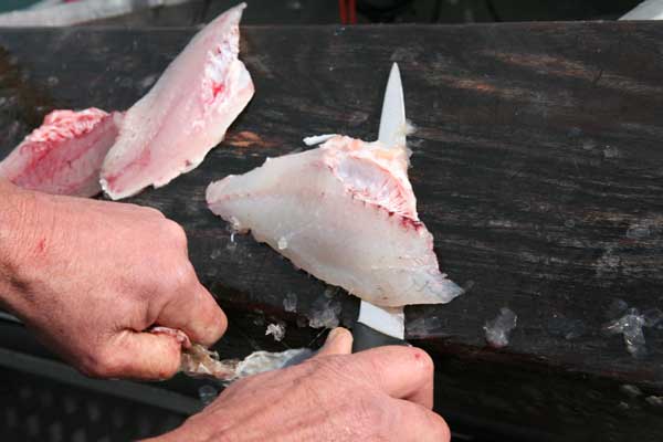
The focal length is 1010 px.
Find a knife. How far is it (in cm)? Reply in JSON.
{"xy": [372, 315], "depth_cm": 75.1}
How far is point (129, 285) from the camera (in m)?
0.72
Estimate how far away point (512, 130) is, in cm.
82.8
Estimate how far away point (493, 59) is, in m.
0.88
